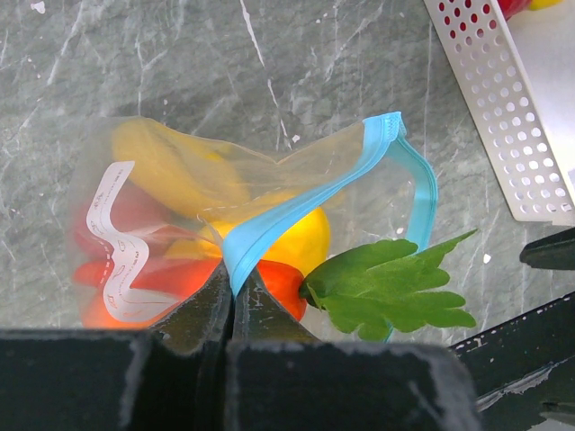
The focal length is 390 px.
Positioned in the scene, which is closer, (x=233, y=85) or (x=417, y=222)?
(x=417, y=222)

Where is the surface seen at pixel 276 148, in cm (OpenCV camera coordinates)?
(-1.1, -6.5, 37.7)

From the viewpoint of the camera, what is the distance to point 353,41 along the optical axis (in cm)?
40.1

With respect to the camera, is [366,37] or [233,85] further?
[366,37]

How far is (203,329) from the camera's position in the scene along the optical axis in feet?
0.260

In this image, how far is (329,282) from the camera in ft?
0.697

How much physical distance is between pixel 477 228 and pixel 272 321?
403 mm

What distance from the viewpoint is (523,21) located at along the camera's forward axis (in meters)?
0.450

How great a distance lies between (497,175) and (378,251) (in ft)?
0.960

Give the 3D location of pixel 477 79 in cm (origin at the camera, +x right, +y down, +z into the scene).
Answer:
(18.8, -13.5, 40.0)

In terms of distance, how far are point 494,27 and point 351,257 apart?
0.276 meters

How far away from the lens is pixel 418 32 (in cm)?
42.0

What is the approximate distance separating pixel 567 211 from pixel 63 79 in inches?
18.56

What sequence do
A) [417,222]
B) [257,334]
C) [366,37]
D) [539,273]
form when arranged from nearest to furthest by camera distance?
[257,334], [417,222], [366,37], [539,273]

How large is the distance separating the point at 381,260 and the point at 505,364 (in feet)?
1.062

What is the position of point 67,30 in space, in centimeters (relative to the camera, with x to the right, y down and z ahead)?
(-19.7, -16.6, 33.1)

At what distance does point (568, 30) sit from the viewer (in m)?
0.464

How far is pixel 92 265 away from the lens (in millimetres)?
317

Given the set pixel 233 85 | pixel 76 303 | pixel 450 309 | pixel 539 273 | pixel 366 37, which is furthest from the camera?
pixel 539 273

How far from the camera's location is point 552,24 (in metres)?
0.459

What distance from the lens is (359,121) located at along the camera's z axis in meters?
0.400

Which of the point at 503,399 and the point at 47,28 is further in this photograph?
the point at 503,399

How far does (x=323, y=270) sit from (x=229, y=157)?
17.4 centimetres
